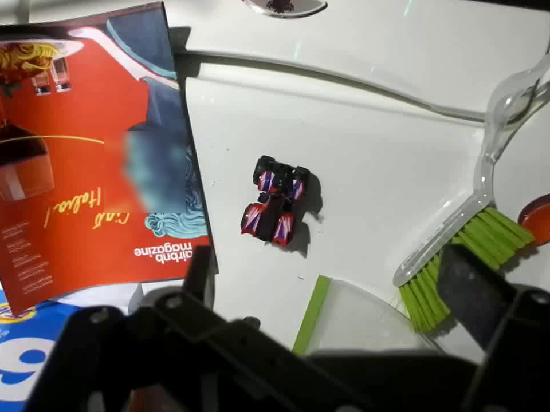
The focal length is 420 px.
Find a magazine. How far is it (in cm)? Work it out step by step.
Position in the image: (52, 93)
Opposite edges: (33, 24), (89, 286)
Span in pixels = √((89 - 33)² + (286 - 24)²) = 268 px
Physical span ≈ 27.7 cm
Distance from the camera = focal length × physical span / span in pixels = 420 × 27.7 / 268 = 43.4 cm
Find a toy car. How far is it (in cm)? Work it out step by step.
Position in the image: (281, 179)
Opposite edges: (262, 240), (285, 163)
Span in pixels = √((285 - 262)² + (240 - 163)²) = 80 px
Physical span ≈ 7.6 cm
Distance from the camera = focal length × physical span / span in pixels = 420 × 7.6 / 80 = 39.9 cm
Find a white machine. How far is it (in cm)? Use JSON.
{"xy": [342, 89], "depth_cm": 43.7}
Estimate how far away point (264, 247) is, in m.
0.454
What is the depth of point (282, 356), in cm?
8.7
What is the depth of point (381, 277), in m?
0.446
